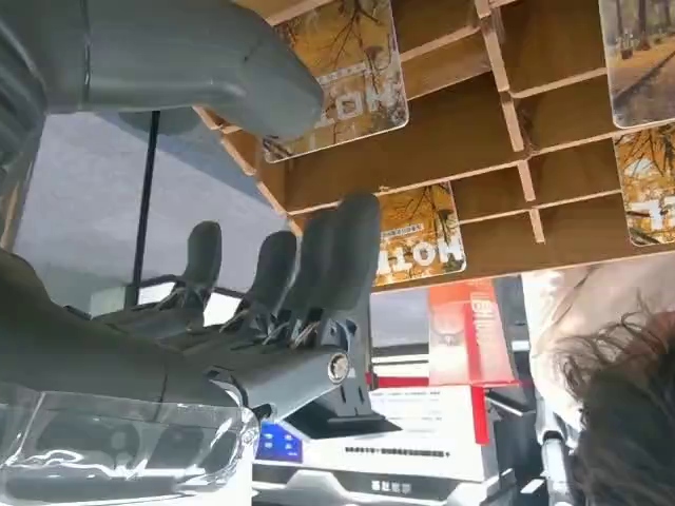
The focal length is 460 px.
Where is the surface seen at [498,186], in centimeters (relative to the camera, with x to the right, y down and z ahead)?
(6.9, -2.9, 19.9)

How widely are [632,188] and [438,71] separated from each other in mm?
84

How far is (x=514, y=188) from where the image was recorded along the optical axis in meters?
0.20

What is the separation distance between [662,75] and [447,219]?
0.09 m

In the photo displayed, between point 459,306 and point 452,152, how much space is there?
0.30m

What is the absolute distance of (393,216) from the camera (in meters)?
0.21

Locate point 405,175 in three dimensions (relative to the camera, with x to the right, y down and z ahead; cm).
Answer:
(2.8, -3.2, 18.8)

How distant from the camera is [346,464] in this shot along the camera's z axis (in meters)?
4.65

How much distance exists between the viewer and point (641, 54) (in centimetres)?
14.0

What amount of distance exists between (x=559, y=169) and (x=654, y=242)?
0.04 meters

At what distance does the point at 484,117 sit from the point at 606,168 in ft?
0.17

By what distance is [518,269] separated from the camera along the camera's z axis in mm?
209

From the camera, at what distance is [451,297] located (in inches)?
18.02

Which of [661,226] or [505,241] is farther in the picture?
[505,241]

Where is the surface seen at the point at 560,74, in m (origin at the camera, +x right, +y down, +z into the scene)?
(0.072, -0.058, 0.152)

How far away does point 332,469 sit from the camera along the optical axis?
464.4cm

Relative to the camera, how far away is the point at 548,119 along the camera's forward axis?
0.567 ft

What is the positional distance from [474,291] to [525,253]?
254 millimetres

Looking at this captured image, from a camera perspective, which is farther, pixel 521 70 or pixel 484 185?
pixel 484 185

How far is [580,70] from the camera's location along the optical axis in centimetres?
14.9
